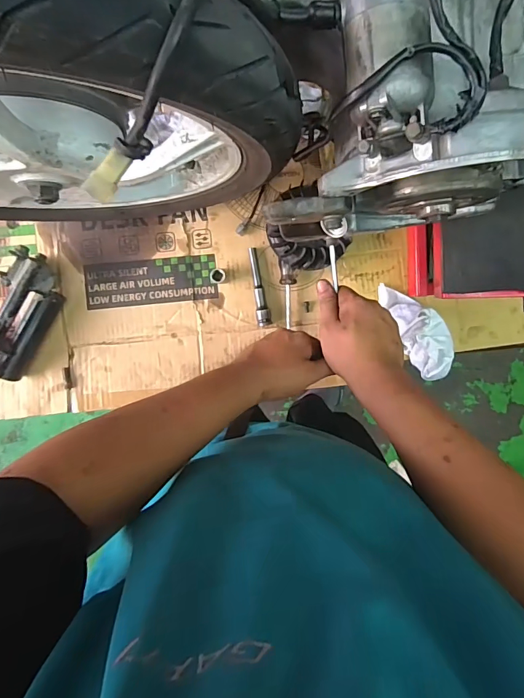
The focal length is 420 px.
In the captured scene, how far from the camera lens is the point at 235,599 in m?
0.21

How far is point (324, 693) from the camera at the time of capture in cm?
17.3

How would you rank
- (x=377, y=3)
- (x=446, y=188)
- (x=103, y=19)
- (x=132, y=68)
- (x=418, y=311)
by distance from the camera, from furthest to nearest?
(x=418, y=311) → (x=446, y=188) → (x=377, y=3) → (x=132, y=68) → (x=103, y=19)

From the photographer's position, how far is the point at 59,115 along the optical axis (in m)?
0.33

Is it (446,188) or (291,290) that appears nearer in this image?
(446,188)

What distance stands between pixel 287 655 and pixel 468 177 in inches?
12.59

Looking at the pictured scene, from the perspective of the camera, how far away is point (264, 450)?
0.35 m

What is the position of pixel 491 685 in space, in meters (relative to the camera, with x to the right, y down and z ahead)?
(0.102, 0.144, 0.196)

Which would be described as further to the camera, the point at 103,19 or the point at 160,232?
the point at 160,232

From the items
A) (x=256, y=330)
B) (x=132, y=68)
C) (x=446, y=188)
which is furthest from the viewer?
(x=256, y=330)

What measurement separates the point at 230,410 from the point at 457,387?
116.5 cm

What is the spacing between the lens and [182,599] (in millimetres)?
203

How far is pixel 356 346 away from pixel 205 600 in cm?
29.0

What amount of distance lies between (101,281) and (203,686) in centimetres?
58.7

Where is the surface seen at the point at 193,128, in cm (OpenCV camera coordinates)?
(-5.7, -19.3, 34.0)

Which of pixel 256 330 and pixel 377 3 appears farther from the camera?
pixel 256 330

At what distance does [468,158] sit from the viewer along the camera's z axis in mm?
251

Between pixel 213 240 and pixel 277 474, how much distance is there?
1.416 feet

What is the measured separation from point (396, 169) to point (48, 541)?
328 mm

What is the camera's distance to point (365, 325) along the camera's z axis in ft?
1.45

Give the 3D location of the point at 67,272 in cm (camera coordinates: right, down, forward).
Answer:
(-29.7, -12.8, 65.7)

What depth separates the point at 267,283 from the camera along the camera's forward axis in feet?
2.11

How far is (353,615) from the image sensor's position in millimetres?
204
